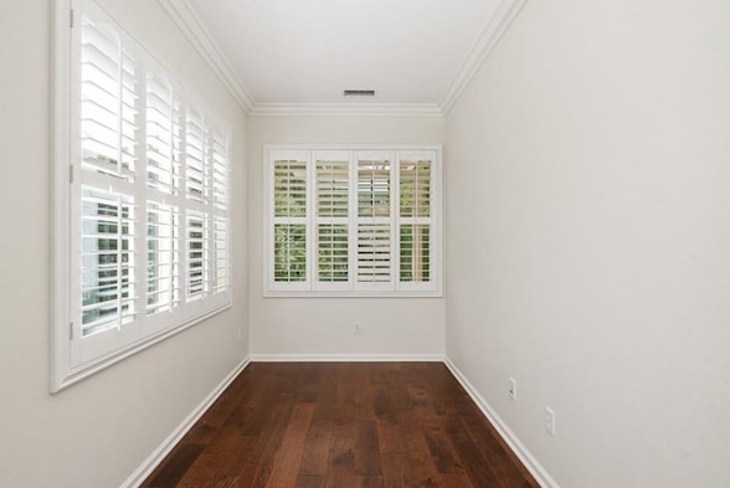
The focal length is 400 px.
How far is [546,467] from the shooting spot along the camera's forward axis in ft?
6.49

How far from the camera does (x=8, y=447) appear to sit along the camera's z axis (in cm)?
122

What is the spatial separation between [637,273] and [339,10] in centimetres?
220

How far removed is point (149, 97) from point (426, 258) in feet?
9.53

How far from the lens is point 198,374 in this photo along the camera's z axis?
9.01 ft

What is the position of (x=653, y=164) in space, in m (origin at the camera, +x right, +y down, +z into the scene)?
(0.92, -0.25, 1.31)

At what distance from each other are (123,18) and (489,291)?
8.62 feet

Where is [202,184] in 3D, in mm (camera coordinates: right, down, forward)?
(-1162, -427, 2849)

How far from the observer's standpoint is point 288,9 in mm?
2484

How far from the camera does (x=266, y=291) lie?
412 cm

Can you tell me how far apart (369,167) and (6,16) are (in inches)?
125

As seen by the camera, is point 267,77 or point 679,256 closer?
point 679,256

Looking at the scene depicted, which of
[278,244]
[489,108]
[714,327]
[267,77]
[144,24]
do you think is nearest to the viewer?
[714,327]

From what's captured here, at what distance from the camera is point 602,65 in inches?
61.4

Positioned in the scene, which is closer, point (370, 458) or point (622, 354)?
point (622, 354)

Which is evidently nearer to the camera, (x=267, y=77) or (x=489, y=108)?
(x=489, y=108)

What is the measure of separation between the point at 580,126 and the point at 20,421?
2.33m

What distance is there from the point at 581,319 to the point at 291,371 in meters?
2.80

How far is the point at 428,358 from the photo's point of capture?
13.7ft

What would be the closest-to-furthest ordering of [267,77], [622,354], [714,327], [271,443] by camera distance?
[714,327] < [622,354] < [271,443] < [267,77]

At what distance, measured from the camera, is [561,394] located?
1.85m

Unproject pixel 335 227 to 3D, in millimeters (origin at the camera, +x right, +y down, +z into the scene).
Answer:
(-305, -167, 4147)

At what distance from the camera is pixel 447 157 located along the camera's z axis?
13.4 ft
